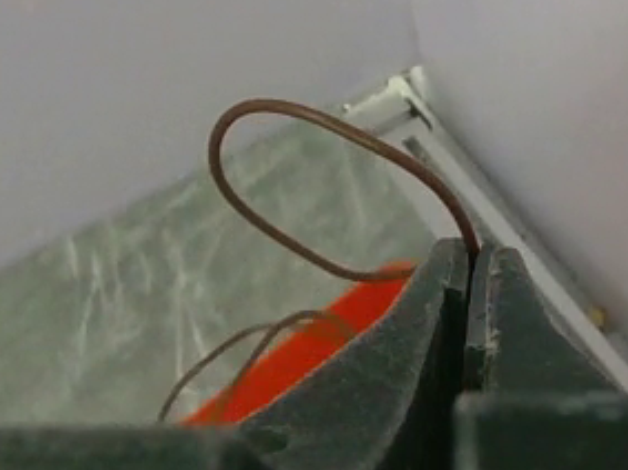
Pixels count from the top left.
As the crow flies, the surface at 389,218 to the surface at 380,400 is 0.447 m.
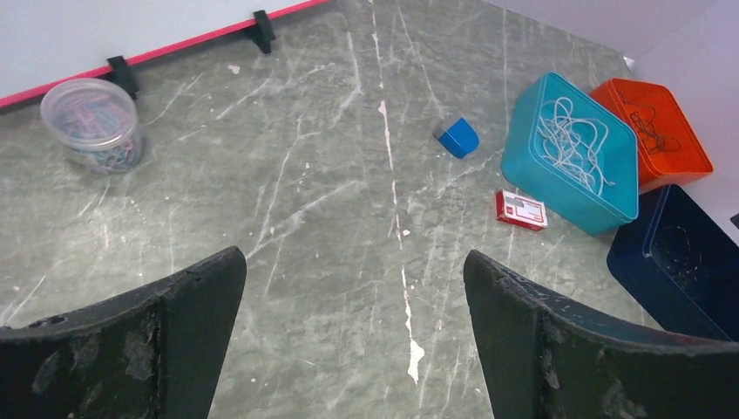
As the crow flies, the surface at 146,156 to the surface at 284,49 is 0.206 m.
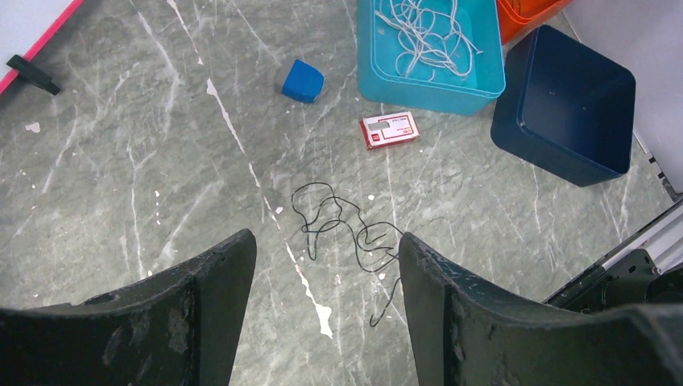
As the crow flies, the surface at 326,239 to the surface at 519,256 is 0.266 m.
